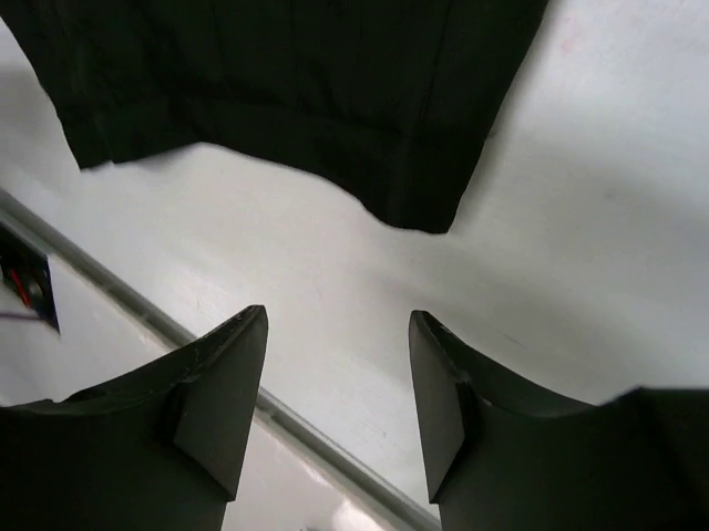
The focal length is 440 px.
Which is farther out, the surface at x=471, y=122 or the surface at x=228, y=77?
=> surface at x=228, y=77
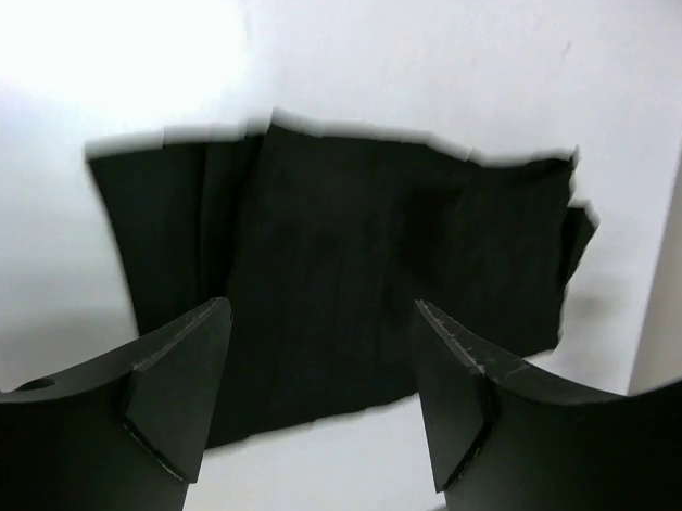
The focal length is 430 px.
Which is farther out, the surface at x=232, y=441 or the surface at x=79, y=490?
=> surface at x=232, y=441
